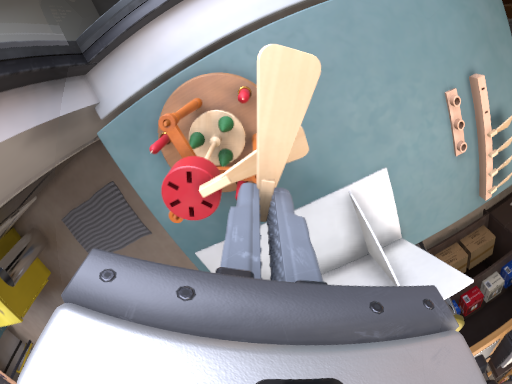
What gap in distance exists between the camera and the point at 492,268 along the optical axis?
1.085 m

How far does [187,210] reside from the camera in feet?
0.744

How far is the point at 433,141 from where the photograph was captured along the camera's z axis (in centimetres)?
41.1

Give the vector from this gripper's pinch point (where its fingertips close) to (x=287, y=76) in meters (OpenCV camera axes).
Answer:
(0.011, -0.061, -0.037)

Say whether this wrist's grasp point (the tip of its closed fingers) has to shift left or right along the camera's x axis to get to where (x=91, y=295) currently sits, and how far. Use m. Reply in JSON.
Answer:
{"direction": "left", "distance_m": 0.042}

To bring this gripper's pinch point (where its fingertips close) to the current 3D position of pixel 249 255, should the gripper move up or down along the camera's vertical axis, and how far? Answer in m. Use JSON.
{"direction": "down", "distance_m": 0.018}

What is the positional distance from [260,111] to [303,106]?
0.026 metres

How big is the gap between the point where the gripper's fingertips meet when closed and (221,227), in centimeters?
35.5

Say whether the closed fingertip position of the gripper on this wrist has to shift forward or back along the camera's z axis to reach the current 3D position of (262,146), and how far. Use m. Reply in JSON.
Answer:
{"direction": "back", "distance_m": 0.024}

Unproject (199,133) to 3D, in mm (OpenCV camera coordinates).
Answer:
(-84, -87, 369)

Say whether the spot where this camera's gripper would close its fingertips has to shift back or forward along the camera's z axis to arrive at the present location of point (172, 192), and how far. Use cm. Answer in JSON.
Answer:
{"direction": "forward", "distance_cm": 6.5}

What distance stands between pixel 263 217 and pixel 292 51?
0.092 meters

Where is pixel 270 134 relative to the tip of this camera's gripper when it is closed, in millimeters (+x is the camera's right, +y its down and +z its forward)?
(3, -34, -26)

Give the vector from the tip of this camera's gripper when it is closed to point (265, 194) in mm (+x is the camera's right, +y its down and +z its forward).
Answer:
(1, -3, -10)

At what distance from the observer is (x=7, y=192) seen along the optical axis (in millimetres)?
532

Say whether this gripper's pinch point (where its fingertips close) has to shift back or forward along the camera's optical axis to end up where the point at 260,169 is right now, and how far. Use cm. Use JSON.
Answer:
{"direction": "back", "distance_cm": 1.8}

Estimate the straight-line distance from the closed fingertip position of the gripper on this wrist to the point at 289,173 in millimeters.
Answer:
298

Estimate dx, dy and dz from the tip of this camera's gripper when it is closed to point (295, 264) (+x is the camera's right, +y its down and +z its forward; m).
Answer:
(0.010, 0.022, -0.062)

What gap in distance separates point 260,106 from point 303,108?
0.027m

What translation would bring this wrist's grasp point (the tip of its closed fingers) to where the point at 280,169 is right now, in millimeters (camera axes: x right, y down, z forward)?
(9, -17, -11)
